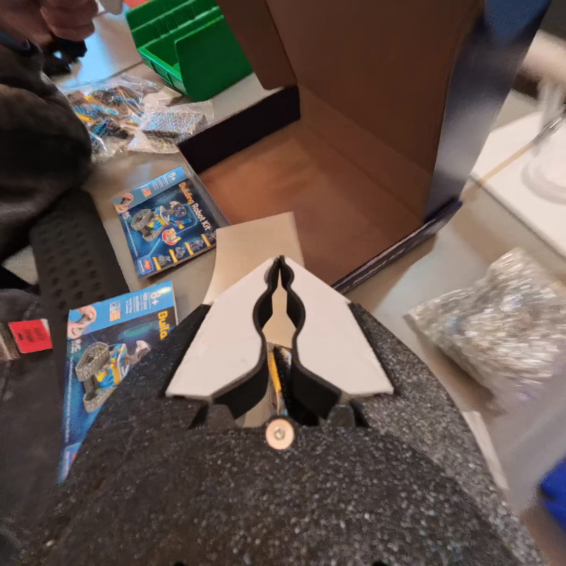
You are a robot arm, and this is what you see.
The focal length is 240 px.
Q: Say the depth of pixel [193, 90].
A: 46.2 cm.
Q: Let me know the depth of pixel [285, 263].
A: 12.4 cm.
Q: Could you estimate how far pixel [186, 74] is from the camera?
A: 43.5 cm.
Q: What distance separates pixel [285, 263] from pixel [186, 74]?
A: 51.7 cm.
Q: What's the depth to pixel [517, 411]?
A: 22.5 cm.
Q: What's the range from the camera to pixel [527, 402]?
A: 22.6 cm.
